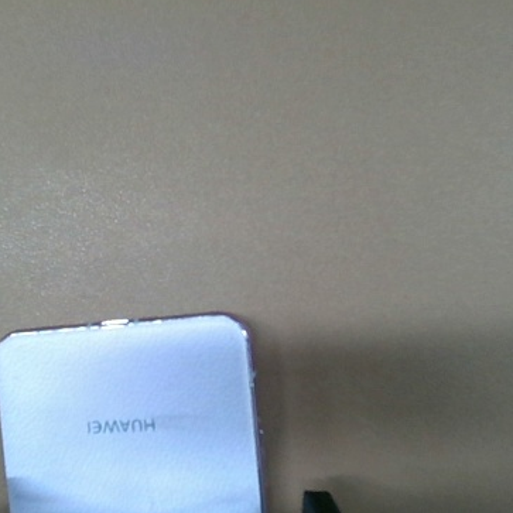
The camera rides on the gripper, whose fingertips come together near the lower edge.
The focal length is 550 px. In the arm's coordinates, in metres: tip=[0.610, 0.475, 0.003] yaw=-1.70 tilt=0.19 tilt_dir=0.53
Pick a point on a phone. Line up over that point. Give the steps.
Phone: pixel (133, 460)
Going straight down, the gripper lands at: (147, 505)
Offset right in the image ≈ -0.002 m
Offset up in the image ≈ 0.016 m
Image right, in the arm's axes = (cos(yaw), sin(yaw)) = (cos(-1.70), sin(-1.70)) = (-0.129, -0.992)
Image up, in the arm's axes = (-sin(yaw), cos(yaw)) = (0.992, -0.129)
Move = offset right × image right + offset up × image up = -0.002 × (-0.129, -0.992) + 0.016 × (0.992, -0.129) = (0.016, 0.000) m
Target = tip + move = (0.610, 0.475) + (0.016, 0.000) = (0.626, 0.475) m
Length of the move = √(0.016² + 0.000²) = 0.016 m
Lined up before moving (within 0.02 m)? 0.016 < 0.02, so yes
